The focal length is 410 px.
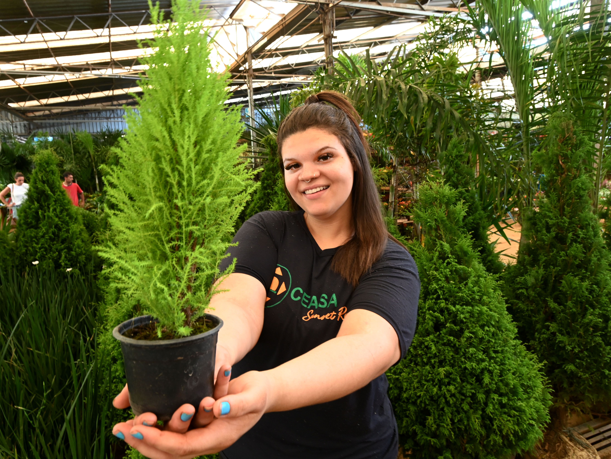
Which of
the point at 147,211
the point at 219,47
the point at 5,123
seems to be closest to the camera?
the point at 147,211

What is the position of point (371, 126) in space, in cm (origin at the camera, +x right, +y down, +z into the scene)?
(50, -78, 310)

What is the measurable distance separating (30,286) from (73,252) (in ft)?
1.39

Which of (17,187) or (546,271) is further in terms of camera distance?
(17,187)

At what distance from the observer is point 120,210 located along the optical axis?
1102mm

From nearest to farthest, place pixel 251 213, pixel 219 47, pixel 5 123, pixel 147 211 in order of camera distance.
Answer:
pixel 147 211
pixel 251 213
pixel 219 47
pixel 5 123

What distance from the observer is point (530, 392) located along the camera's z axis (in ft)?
5.78

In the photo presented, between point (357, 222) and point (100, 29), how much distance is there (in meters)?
11.1

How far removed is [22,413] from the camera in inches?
54.3

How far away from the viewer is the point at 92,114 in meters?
23.1

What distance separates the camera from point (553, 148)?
228 centimetres

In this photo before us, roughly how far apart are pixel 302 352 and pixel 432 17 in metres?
2.99

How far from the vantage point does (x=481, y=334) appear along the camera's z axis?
1686mm

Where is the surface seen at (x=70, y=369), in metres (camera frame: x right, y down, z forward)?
(-1.04, 0.62, 1.78)

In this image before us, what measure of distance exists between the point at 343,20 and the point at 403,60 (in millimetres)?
6368

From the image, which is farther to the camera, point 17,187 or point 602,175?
point 17,187

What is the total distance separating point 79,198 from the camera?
7.29 meters

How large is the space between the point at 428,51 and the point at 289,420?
3.11 meters

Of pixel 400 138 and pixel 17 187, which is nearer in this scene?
pixel 400 138

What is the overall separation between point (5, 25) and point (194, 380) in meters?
11.1

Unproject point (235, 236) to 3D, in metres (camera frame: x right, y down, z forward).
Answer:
(-0.23, 0.02, 1.32)

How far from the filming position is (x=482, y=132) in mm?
3067

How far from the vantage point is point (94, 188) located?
10840mm
